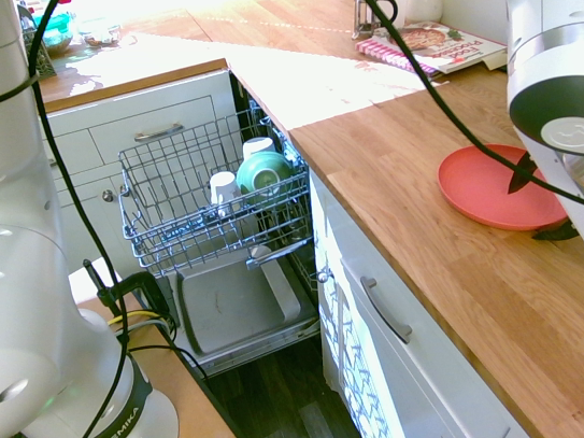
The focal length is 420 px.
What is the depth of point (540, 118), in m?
0.325
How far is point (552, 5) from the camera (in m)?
0.333
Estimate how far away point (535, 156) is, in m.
0.503
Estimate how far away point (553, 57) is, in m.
0.311
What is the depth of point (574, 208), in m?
0.462
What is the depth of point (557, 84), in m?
0.305
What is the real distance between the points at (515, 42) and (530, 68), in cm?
4.3
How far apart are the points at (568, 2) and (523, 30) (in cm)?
3.5
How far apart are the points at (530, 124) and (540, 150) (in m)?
0.183
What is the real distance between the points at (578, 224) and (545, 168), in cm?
7.1
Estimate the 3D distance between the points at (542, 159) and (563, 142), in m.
0.169
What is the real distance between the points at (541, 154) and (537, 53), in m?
0.208
